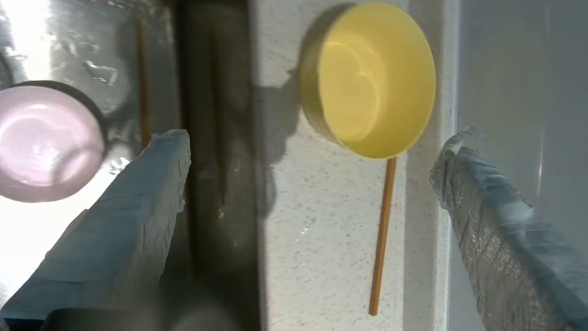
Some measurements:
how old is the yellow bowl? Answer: Can't tell its age from the photo.
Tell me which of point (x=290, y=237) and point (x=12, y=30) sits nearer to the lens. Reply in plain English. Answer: Measured from the camera, the closer of point (x=290, y=237) and point (x=12, y=30) is point (x=290, y=237).
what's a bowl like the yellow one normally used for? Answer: It's normally used for holding food or other small items.
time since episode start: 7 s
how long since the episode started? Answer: It's been 7 s since the episode started.
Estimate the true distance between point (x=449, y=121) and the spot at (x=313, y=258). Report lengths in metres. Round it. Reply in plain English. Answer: A string stretched from point (x=449, y=121) to the spot at (x=313, y=258) would measure 0.18 meters.
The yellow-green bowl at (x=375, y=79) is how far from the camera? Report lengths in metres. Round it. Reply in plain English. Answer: The image puts the yellow-green bowl at (x=375, y=79) at a depth of 0.33 meters.
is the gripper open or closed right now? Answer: It's open, with a wide gap between the fingers.
